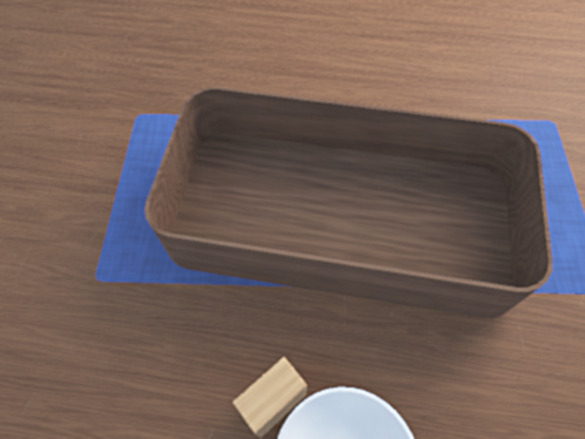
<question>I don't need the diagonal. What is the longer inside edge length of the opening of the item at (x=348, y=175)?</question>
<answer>37.4 cm</answer>
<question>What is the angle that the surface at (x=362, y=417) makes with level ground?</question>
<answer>42 degrees</answer>
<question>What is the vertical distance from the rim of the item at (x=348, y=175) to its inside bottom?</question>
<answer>8.2 cm</answer>
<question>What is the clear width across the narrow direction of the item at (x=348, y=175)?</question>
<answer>18.1 cm</answer>
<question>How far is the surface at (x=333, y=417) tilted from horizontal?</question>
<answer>38 degrees</answer>
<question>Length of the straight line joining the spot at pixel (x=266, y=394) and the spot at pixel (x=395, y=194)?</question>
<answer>27.3 cm</answer>
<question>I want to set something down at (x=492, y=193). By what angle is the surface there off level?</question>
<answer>0 degrees</answer>
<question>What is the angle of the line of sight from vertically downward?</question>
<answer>27 degrees</answer>
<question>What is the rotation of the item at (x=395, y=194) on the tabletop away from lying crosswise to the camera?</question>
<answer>10 degrees</answer>
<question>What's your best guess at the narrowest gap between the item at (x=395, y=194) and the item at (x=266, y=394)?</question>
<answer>8.4 cm</answer>
